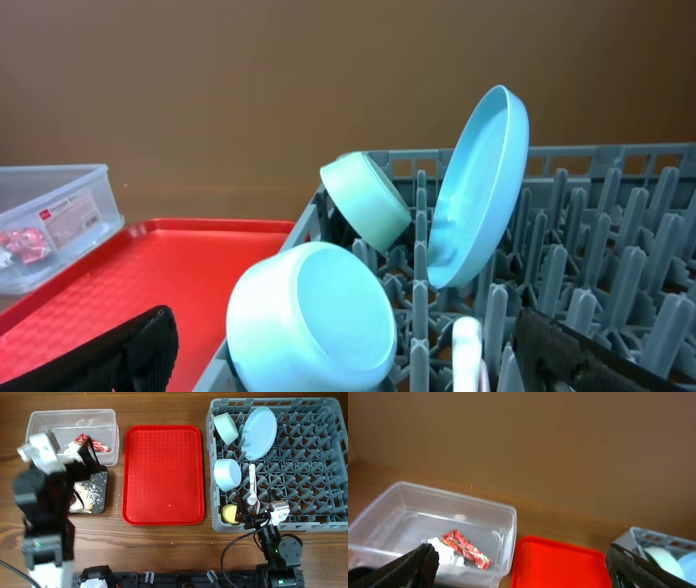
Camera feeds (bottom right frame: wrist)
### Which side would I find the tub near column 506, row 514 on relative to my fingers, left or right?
left

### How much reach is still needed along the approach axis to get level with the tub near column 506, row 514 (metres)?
~0.335 metres

